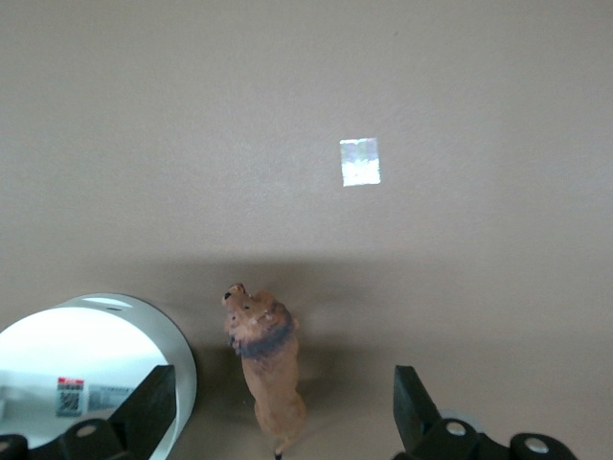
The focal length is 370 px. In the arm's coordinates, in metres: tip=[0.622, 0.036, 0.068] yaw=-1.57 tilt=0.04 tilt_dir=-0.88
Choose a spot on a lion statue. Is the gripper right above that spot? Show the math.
Lion statue: pixel (268, 369)
Going straight down, the gripper lands at: (287, 353)
Gap right in the picture ≈ -0.010 m
Gap up in the picture ≈ -0.007 m
Picture right, in the arm's axes = (cos(yaw), sin(yaw)) = (cos(-1.57), sin(-1.57)) = (0.001, -1.000)
Picture up, in the arm's axes = (-sin(yaw), cos(yaw)) = (1.000, 0.001)
Move = gap right * picture right + gap up * picture up = -0.010 * (0.001, -1.000) + (-0.007) * (1.000, 0.001) = (-0.007, 0.010) m
New position = tip + move = (0.622, 0.036) + (-0.007, 0.010) = (0.615, 0.046) m
Length of the move = sqrt((-0.007)^2 + 0.010^2) = 0.012 m
Lined up (within 0.02 m)? 0.012 < 0.02, so yes
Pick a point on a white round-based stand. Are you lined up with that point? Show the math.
White round-based stand: pixel (91, 373)
Going straight down, the gripper lands at: (287, 353)
Gap right in the picture ≈ -0.115 m
Gap up in the picture ≈ -0.020 m
Picture right, in the arm's axes = (cos(yaw), sin(yaw)) = (cos(-1.57), sin(-1.57)) = (0.001, -1.000)
Picture up, in the arm's axes = (-sin(yaw), cos(yaw)) = (1.000, 0.001)
Move = gap right * picture right + gap up * picture up = -0.115 * (0.001, -1.000) + (-0.020) * (1.000, 0.001) = (-0.020, 0.115) m
New position = tip + move = (0.622, 0.036) + (-0.020, 0.115) = (0.602, 0.151) m
Length of the move = sqrt((-0.020)^2 + 0.115^2) = 0.117 m
Lined up (within 0.02 m)? 0.117 >= 0.02, so no
